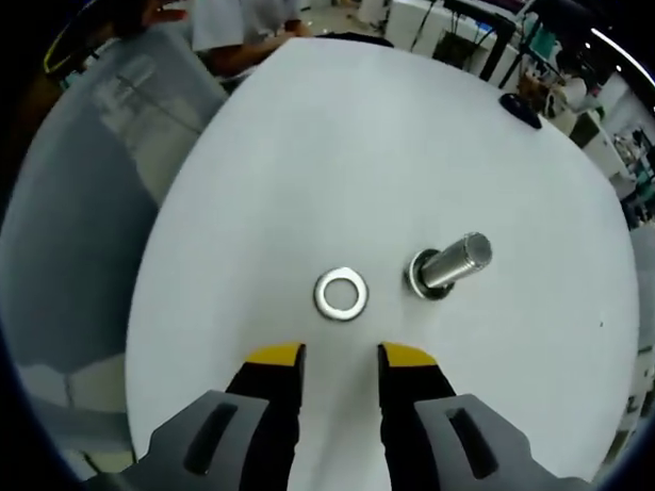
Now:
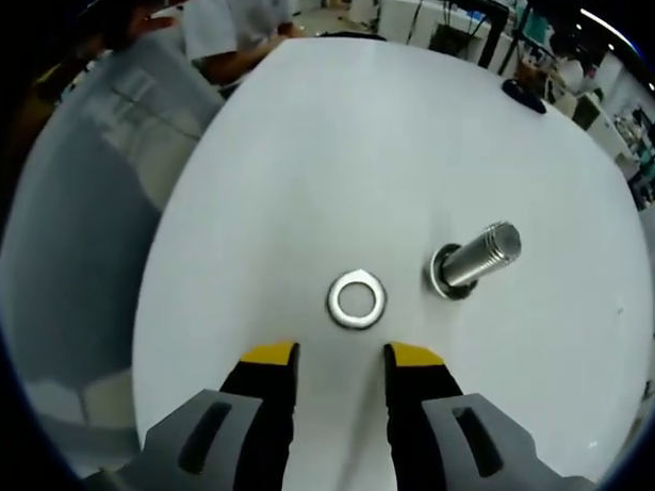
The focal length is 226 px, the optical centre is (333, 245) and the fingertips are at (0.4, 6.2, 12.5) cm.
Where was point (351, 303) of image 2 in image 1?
[335, 297]
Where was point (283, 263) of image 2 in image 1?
[275, 258]
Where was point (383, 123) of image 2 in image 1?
[379, 129]
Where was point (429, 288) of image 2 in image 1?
[409, 288]
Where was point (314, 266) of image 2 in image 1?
[303, 262]
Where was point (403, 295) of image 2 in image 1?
[383, 292]
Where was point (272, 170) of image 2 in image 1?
[269, 169]
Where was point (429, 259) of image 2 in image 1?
[410, 262]
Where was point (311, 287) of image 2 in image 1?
[298, 281]
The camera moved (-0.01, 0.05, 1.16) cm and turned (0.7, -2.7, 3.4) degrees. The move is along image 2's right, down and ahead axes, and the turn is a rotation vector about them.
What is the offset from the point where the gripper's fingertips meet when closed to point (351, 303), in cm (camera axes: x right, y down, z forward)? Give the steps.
Match in image 1: (335, 297)
Lens distortion: small
Corrected for the turn = (335, 297) rotated by (-0.7, 2.7, -3.4) degrees = (349, 299)
Disparity in y = 299 - 303 = -4 px, too small to triangulate
Estimated depth ~ 13.1 cm
Right of the camera = (x - centre x) * depth / focal length = (351 - 333) * 13.1 / 226 = 1.0 cm
Down from the camera = (y - centre y) * depth / focal length = (303 - 245) * 13.1 / 226 = 3.4 cm
From the fingertips = (right, down, depth) - fingertips = (1.0, 3.4, 13.1) - (0.4, 6.2, 12.5) = (0.6, -2.8, 0.6) cm
Is that point where the fingertips would close? no
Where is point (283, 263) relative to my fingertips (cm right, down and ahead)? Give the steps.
Match in image 1: (275, 258)
Lens distortion: small
Corrected for the turn = (275, 258) rotated by (-0.7, 2.7, -3.4) degrees = (287, 264)
Disparity in x = 287 - 283 = 4 px, too small to triangulate
Estimated depth ~ 14.1 cm
Right of the camera = (x - centre x) * depth / focal length = (283 - 333) * 14.1 / 226 = -3.1 cm
Down from the camera = (y - centre y) * depth / focal length = (263 - 245) * 14.1 / 226 = 1.1 cm
From the fingertips = (right, down, depth) - fingertips = (-3.1, 1.1, 14.1) - (0.4, 6.2, 12.5) = (-3.5, -5.1, 1.6) cm
Is that point where the fingertips would close? no
